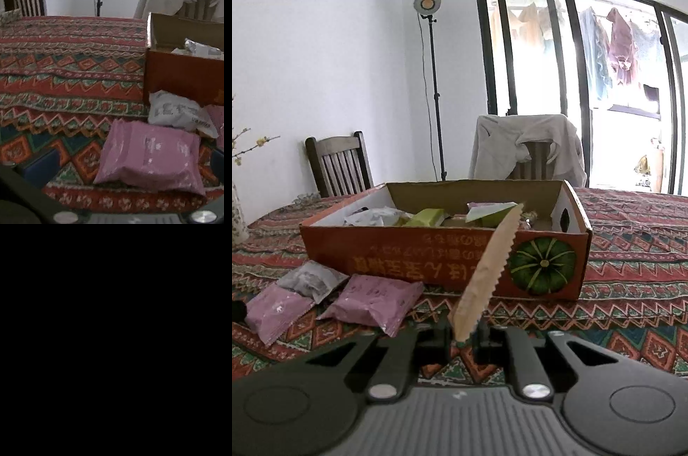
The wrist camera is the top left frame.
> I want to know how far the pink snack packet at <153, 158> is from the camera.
185 millimetres
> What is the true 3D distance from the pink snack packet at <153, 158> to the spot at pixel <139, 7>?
1172 millimetres
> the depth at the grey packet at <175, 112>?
225 millimetres
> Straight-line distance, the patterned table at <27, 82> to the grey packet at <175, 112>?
213 millimetres
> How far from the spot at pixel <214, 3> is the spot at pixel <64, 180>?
1218 millimetres
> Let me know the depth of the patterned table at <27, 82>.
323 millimetres
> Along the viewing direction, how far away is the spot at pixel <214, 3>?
1067 millimetres
